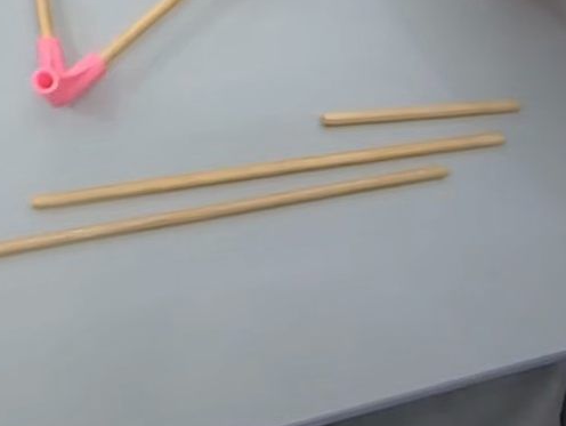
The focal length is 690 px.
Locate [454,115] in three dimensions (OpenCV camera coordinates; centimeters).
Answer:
(7.2, -4.0, 29.2)

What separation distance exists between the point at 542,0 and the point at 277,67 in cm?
12.0

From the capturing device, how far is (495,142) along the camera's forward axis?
0.297 m

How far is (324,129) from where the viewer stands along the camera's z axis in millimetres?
285

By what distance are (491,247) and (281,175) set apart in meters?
0.123

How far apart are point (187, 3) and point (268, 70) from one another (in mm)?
40

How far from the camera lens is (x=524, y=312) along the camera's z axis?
341 millimetres

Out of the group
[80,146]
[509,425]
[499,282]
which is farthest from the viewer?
[509,425]

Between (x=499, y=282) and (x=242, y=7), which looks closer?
(x=242, y=7)

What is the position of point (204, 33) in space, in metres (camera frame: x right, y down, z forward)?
(-0.031, -0.070, 0.272)

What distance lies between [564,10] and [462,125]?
6.8 cm

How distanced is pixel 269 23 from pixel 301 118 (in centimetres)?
3.9

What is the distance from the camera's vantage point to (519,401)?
0.443m

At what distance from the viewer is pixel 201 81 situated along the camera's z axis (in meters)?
0.272

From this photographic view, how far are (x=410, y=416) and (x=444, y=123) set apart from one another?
247 millimetres

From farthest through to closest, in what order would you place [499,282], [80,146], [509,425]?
[509,425] → [499,282] → [80,146]

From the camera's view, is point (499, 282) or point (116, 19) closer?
point (116, 19)

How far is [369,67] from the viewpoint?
28.9 cm

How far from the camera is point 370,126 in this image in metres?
0.288

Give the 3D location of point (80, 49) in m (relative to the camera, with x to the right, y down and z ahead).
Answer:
(-0.078, -0.063, 0.266)

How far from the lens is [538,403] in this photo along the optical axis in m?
0.446

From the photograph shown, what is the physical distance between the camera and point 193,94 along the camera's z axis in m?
0.272

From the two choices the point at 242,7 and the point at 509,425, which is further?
the point at 509,425
